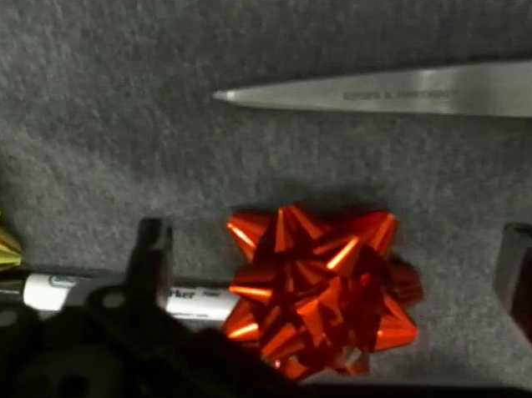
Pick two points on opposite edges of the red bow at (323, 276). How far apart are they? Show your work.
Real span ~ 4.9 cm
Edges: (320, 372), (326, 216)
Apparent span = sqrt((326 - 320)**2 + (372 - 216)**2) = 156 px
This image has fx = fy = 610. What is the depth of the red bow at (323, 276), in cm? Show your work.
Depth = focal length * real span / apparent span = 610 * 4.9 / 156 = 19.2 cm
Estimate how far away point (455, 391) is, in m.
0.095
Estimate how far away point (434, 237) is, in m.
0.196
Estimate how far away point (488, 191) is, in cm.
18.4
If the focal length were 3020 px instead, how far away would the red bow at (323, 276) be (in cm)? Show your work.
Depth = focal length * real span / apparent span = 3020 * 4.9 / 156 = 94.9 cm
